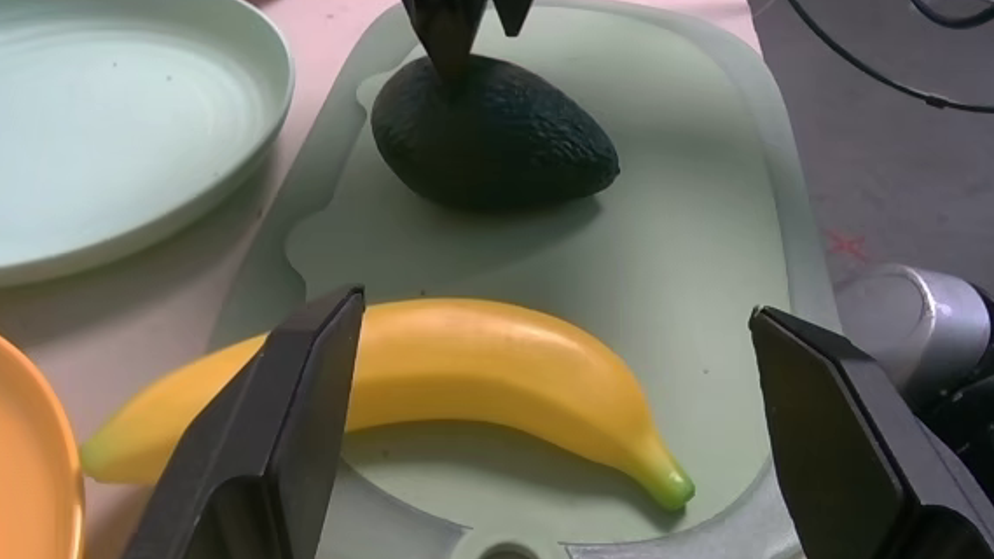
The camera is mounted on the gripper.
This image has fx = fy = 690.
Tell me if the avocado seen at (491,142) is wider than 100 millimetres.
no

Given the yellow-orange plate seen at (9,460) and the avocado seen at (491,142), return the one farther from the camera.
the avocado

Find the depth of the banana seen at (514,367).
~183 millimetres

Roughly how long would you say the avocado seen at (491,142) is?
~84 millimetres

